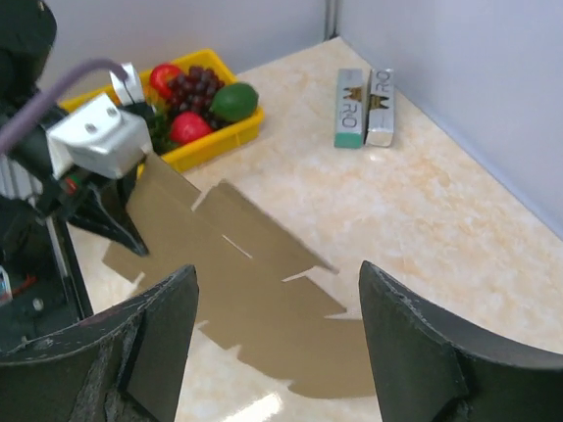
Operator: Range to the surface at (486, 255)?
Robot: About 60.5 centimetres
Operator: How far from the camera would you say the surface at (194, 195) is?
Robot: About 29.2 centimetres
Operator: What's the depth of the surface at (319, 183) in this frame?
Robot: About 69.4 centimetres
